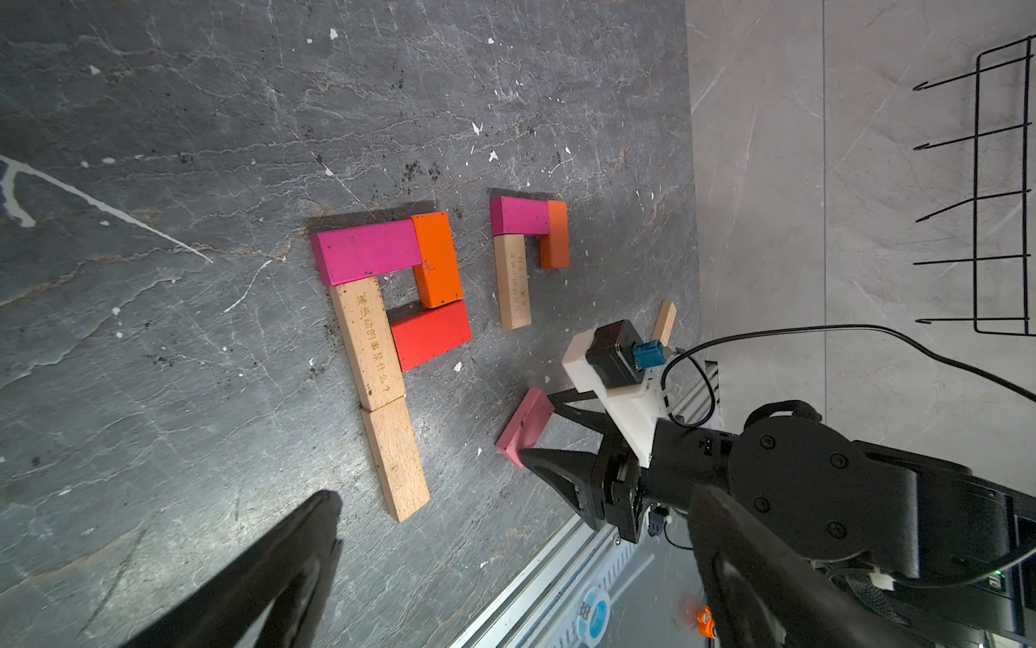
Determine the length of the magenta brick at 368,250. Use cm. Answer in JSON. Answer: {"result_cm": 6.0}
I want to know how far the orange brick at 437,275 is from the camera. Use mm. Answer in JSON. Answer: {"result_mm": 248}
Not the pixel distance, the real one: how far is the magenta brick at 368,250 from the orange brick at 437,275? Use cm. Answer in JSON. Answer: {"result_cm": 4.9}
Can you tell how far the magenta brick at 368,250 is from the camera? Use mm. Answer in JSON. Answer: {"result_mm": 215}
